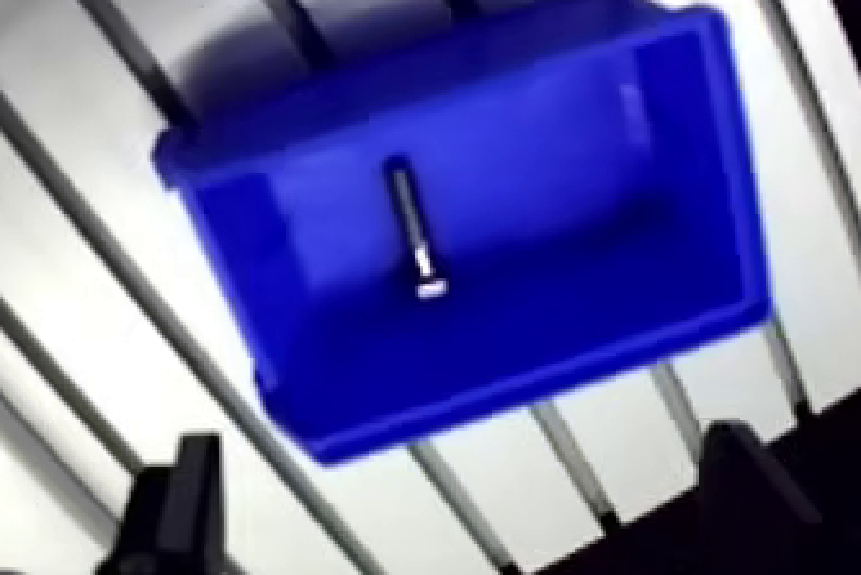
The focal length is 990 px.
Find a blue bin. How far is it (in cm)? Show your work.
Pixel: (552, 117)
Opposite edges: (423, 42), (541, 396)
Apparent size = sqrt((541 - 423)^2 + (396 - 42)^2) = 373 px
True size: about 11.5 cm
Distance = focal length * true size / apparent size = 990 * 11.5 / 373 = 30.5 cm
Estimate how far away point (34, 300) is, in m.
0.36
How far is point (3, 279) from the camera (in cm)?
35.3
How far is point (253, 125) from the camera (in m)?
0.29
